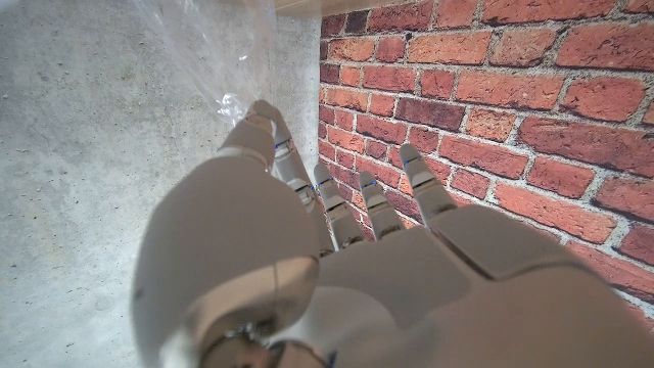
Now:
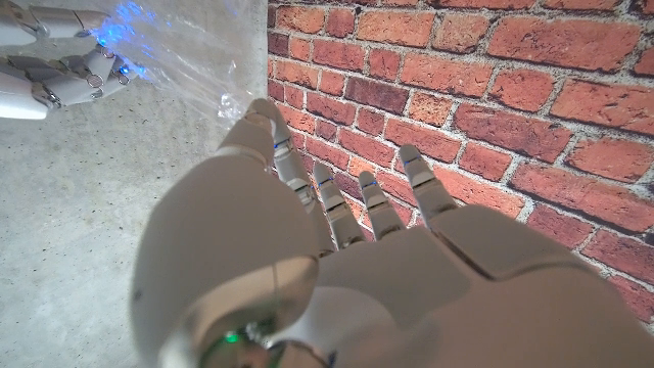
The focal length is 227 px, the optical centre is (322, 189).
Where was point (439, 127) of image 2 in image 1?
[502, 142]
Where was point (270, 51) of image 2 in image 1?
[322, 80]
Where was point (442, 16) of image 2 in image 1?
[501, 33]
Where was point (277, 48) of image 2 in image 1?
[329, 77]
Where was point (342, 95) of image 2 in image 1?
[393, 115]
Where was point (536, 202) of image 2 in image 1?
[633, 222]
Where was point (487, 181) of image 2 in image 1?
[565, 198]
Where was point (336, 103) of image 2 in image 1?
[386, 123]
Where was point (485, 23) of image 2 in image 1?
[552, 34]
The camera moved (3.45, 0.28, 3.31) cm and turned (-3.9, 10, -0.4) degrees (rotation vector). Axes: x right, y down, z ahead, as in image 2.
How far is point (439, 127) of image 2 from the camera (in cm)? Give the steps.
In image 1: (502, 142)
Lens distortion: small
Without the rotation = (502, 142) rotated by (3.9, -10, 0.4) degrees = (447, 133)
Disparity in x = 447 - 439 = 8 px, too small to triangulate
Depth by eye ≈ 52.0 cm
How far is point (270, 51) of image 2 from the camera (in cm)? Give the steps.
In image 1: (322, 80)
Lens distortion: small, but non-square pixels can throw off triangulation
Depth by eye ≈ 78.8 cm
